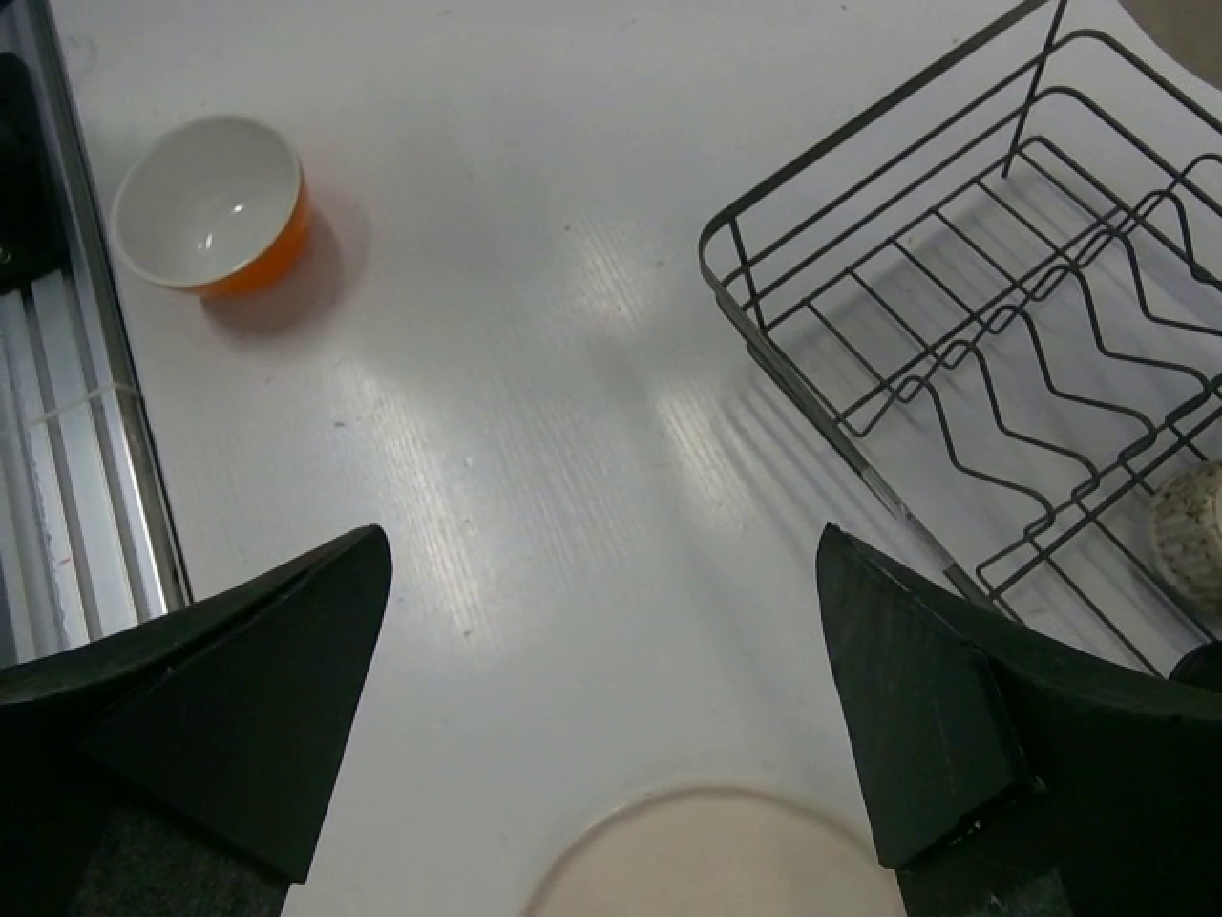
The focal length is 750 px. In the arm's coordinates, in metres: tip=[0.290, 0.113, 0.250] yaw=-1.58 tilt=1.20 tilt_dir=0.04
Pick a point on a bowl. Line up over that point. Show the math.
Bowl: at (210, 214)
Where the gripper would land: (673, 640)
Offset right in the picture ≈ -0.286 m
Offset up in the picture ≈ 0.259 m
Picture right, in the arm's axes = (cos(yaw), sin(yaw)) = (cos(-1.58), sin(-1.58)) = (-0.009, -1.000)
Picture up, in the arm's axes = (-sin(yaw), cos(yaw)) = (1.000, -0.009)
Move = offset right × picture right + offset up × picture up = -0.286 × (-0.009, -1.000) + 0.259 × (1.000, -0.009) = (0.262, 0.284) m
New position = tip + move = (0.290, 0.113) + (0.262, 0.284) = (0.552, 0.397) m
Length of the move = √(0.262² + 0.284²) = 0.386 m
Already lined up (within 0.02 m)? 0.386 ≥ 0.02, so no
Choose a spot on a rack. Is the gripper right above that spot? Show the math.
Rack: at (990, 319)
Where the gripper would land: (673, 640)
Offset right in the picture ≈ 0.171 m
Offset up in the picture ≈ 0.164 m
Picture right, in the arm's axes = (cos(yaw), sin(yaw)) = (cos(-1.58), sin(-1.58)) = (-0.009, -1.000)
Picture up, in the arm's axes = (-sin(yaw), cos(yaw)) = (1.000, -0.009)
Move = offset right × picture right + offset up × picture up = 0.171 × (-0.009, -1.000) + 0.164 × (1.000, -0.009) = (0.162, -0.172) m
New position = tip + move = (0.290, 0.113) + (0.162, -0.172) = (0.452, -0.059) m
Length of the move = √(0.162² + (-0.172)²) = 0.236 m
Lined up (within 0.02 m)? 0.236 ≥ 0.02, so no
